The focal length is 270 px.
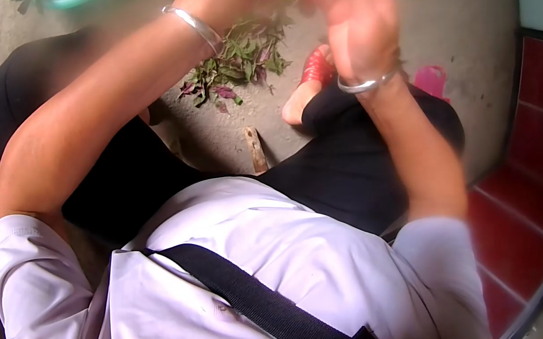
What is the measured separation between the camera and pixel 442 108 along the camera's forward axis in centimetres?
33.2

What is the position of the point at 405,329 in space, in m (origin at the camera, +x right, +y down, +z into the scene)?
(0.094, 0.122, 0.158)

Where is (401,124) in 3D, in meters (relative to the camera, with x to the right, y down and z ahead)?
(0.131, -0.043, 0.250)

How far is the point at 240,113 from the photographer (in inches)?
26.63

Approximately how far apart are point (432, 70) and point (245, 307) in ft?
3.011

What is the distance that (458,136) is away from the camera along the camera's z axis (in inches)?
13.06

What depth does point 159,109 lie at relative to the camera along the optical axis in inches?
23.67

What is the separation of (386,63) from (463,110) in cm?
107.9

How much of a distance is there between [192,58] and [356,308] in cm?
22.1

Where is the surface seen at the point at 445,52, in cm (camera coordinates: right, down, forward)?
(66.9, -43.2, 81.9)

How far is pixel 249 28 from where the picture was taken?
0.569 m

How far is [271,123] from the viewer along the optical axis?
0.717 metres

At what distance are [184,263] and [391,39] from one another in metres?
0.252

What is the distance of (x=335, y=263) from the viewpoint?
20.0 cm

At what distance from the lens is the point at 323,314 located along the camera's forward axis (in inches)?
6.80

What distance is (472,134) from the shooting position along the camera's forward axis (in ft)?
3.422
